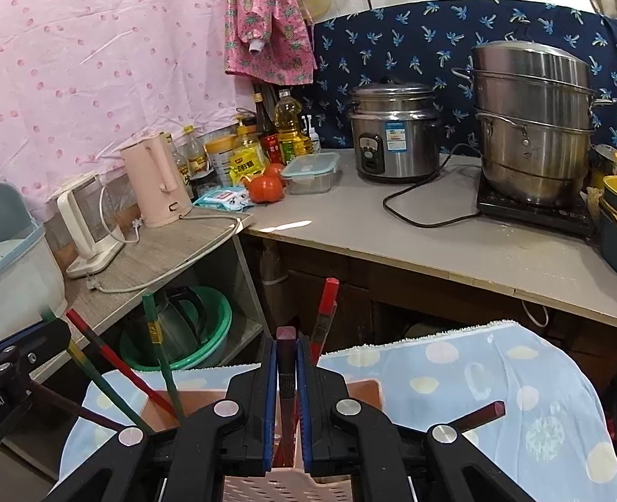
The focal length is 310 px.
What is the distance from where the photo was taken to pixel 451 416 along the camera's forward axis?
26.8 centimetres

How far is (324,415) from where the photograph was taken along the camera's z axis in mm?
75

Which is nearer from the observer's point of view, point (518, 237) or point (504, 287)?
point (504, 287)

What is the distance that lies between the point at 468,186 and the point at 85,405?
95.3 centimetres

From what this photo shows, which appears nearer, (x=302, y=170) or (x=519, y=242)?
(x=519, y=242)

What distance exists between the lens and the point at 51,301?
451 mm

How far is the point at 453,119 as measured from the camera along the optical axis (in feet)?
2.81

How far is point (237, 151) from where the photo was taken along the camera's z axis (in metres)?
0.88

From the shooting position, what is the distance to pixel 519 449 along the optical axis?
213 mm

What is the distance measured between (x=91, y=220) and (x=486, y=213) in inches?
35.12

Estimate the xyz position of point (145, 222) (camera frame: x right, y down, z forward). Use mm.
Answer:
(-456, -87, 782)

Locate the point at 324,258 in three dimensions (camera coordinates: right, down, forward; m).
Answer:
(0.041, 0.018, 0.800)

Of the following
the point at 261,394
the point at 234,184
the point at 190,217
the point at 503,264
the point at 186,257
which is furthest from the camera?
the point at 234,184

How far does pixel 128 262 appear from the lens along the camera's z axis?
626 millimetres

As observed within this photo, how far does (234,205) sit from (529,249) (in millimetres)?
694

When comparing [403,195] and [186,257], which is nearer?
[186,257]

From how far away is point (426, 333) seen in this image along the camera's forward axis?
2.942ft

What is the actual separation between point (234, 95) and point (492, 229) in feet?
3.14

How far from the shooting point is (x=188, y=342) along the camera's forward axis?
2.481ft

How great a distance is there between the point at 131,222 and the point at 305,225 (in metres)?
0.55

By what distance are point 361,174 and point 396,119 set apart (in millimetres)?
245

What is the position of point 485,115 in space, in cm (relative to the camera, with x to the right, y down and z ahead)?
(34.7, -26.9, 49.0)

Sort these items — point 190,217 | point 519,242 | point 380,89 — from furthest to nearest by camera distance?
1. point 190,217
2. point 380,89
3. point 519,242
